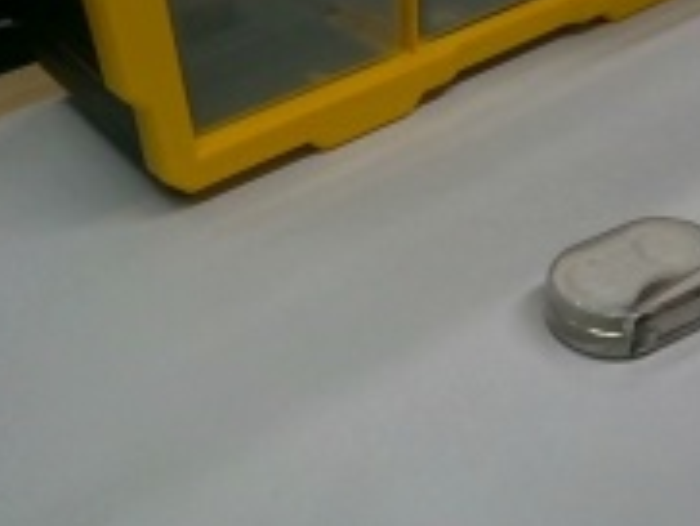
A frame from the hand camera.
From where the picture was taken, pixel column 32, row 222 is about 0.35 m away.
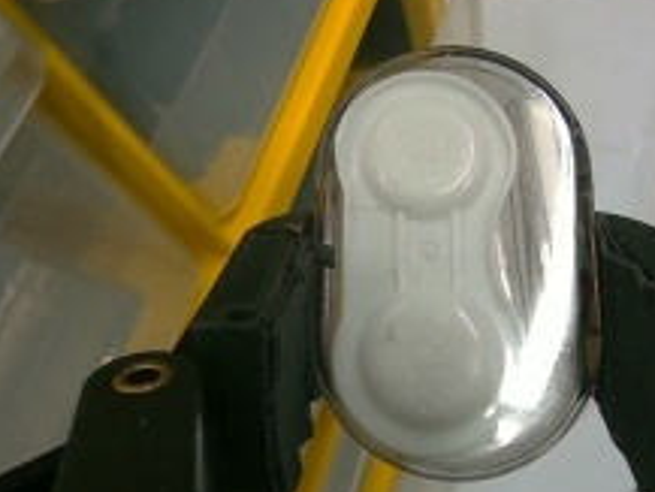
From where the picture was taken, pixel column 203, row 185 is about 0.16 m away.
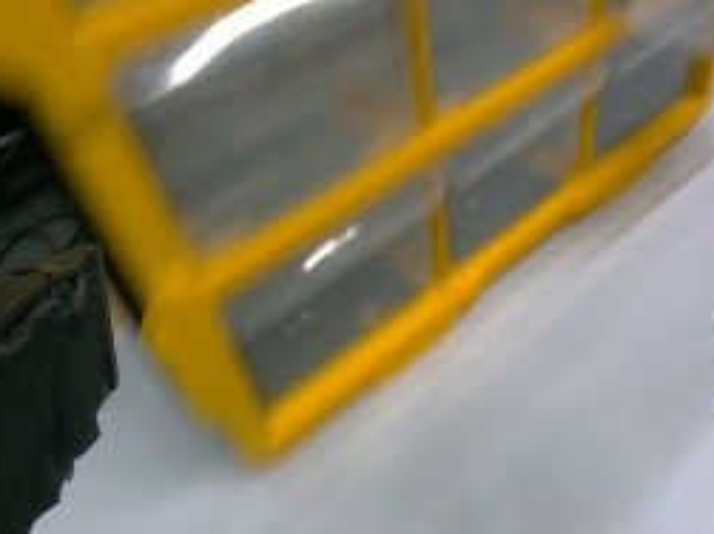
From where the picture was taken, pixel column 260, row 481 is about 0.29 m away.
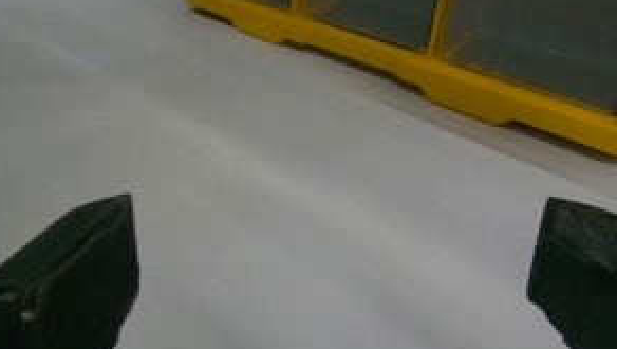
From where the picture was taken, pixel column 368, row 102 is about 0.33 m away.
